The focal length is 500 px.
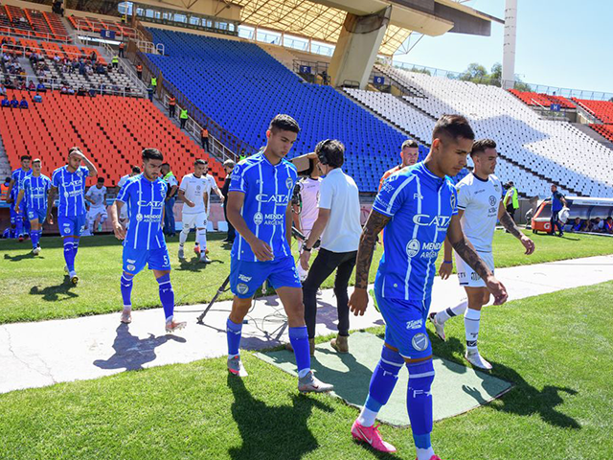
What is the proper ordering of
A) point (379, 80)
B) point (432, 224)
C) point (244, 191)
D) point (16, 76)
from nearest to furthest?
point (432, 224)
point (244, 191)
point (16, 76)
point (379, 80)

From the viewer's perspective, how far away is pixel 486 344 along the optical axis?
564 cm

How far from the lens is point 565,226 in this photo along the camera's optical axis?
1925 cm

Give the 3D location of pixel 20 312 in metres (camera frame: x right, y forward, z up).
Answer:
(-3.41, 5.96, -0.99)

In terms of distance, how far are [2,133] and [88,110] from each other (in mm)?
3902

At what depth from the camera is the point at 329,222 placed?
5.05m

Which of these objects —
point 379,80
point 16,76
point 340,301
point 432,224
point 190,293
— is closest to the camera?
point 432,224

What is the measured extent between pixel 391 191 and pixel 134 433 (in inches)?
92.9

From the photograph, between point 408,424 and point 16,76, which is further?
point 16,76

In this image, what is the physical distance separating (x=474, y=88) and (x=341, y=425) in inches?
1699

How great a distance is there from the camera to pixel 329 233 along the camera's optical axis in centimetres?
505

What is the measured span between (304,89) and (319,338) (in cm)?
2914

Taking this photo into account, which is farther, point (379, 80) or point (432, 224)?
point (379, 80)

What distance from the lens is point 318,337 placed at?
18.7 ft

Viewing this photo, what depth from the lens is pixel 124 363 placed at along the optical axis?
4.71 metres

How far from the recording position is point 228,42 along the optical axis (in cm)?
3735

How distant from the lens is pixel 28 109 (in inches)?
781

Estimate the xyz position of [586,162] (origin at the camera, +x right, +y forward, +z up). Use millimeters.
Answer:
(18055, 31644, 4351)

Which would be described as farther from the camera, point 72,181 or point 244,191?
point 72,181

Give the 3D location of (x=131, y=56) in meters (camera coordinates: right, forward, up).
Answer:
(-11.18, 31.87, 11.12)

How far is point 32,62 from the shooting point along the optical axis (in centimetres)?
2591

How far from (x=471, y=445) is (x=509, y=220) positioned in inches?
106

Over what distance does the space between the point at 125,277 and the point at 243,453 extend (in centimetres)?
333
